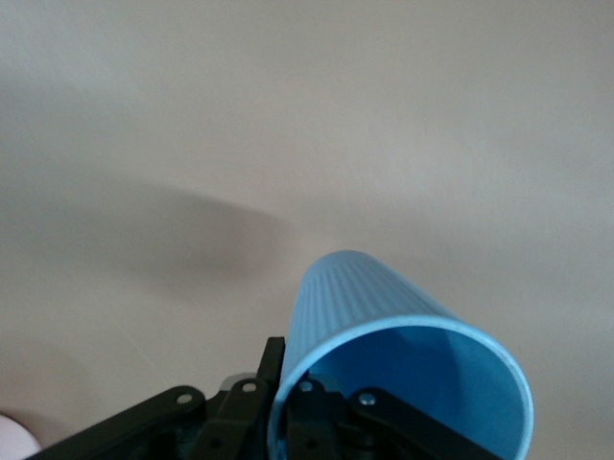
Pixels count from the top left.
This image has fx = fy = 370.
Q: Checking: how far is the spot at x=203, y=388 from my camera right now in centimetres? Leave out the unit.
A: 32.1
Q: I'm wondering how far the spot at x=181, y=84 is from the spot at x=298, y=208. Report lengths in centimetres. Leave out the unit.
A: 12.4
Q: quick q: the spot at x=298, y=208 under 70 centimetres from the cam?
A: yes
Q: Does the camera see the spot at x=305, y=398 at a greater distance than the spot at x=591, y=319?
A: no
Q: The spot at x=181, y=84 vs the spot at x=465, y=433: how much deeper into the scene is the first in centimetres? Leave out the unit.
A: 12.0
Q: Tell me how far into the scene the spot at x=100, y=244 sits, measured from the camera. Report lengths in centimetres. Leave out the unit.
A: 27.9
